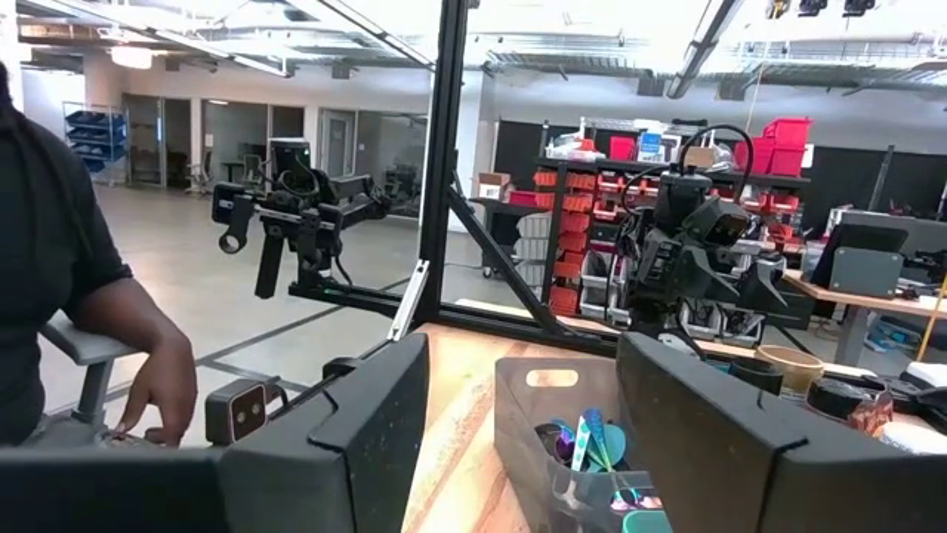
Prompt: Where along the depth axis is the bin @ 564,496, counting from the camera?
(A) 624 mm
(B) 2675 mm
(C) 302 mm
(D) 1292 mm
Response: (C)

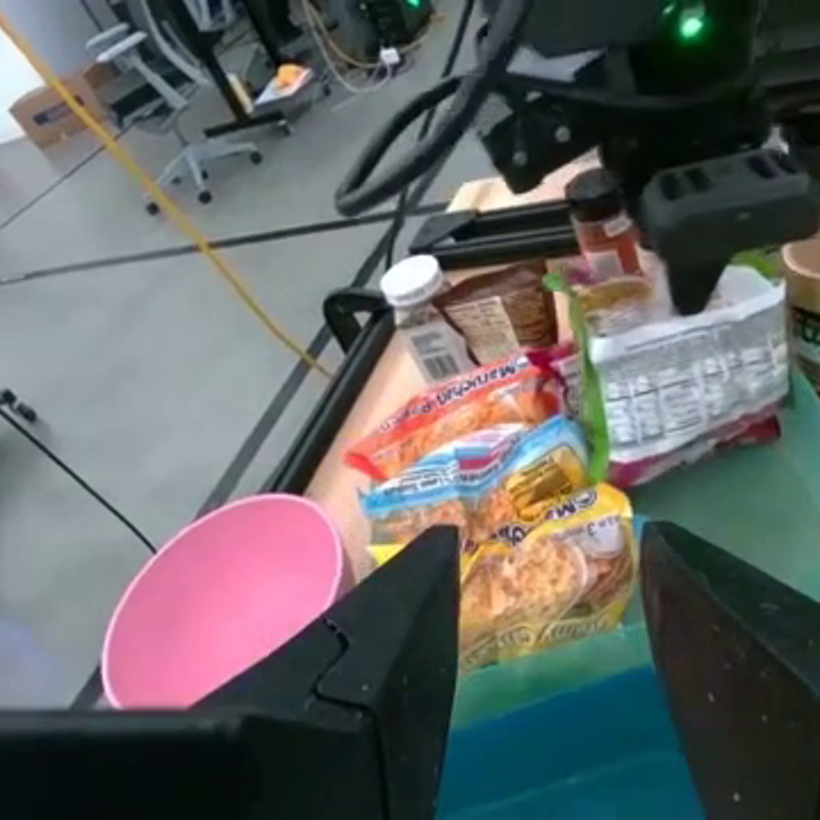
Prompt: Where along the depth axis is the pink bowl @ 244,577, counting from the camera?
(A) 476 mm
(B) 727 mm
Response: (A)

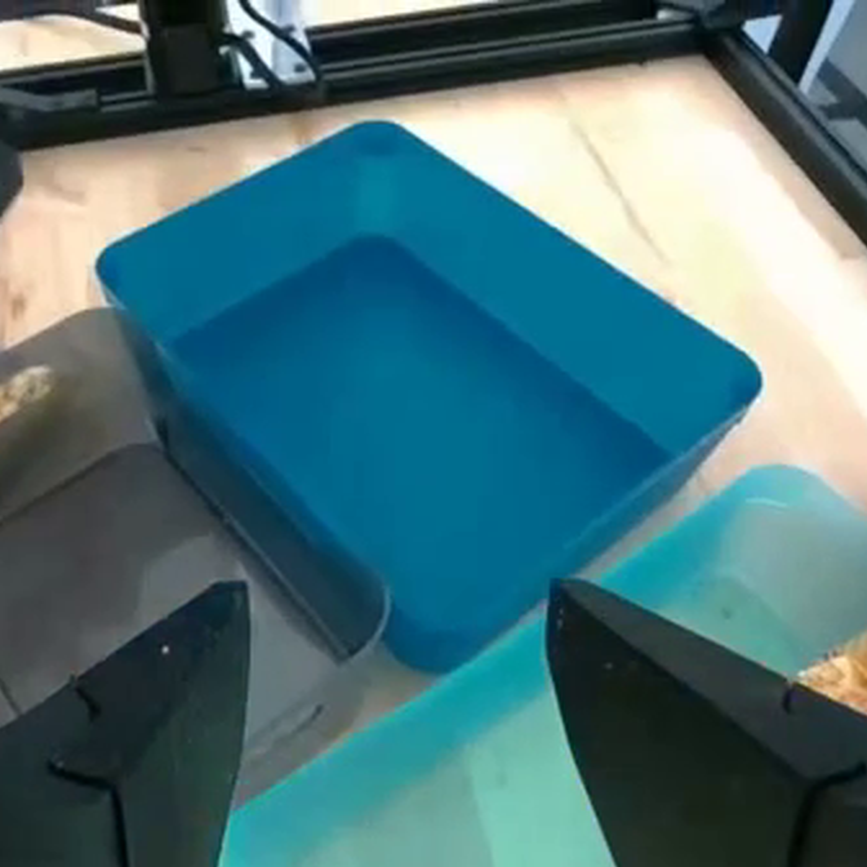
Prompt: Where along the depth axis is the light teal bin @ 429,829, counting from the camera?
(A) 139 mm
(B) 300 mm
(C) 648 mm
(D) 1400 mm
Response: (B)

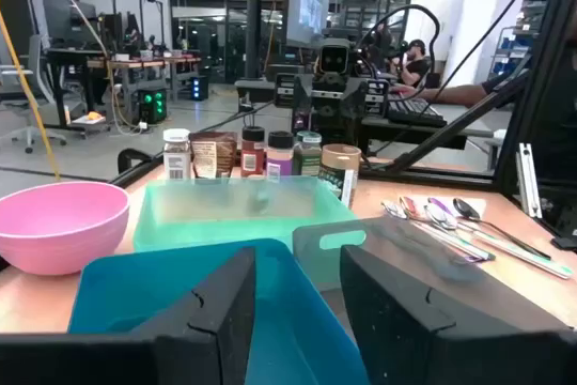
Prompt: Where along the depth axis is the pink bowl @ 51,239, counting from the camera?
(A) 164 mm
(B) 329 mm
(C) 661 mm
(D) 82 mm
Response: (B)

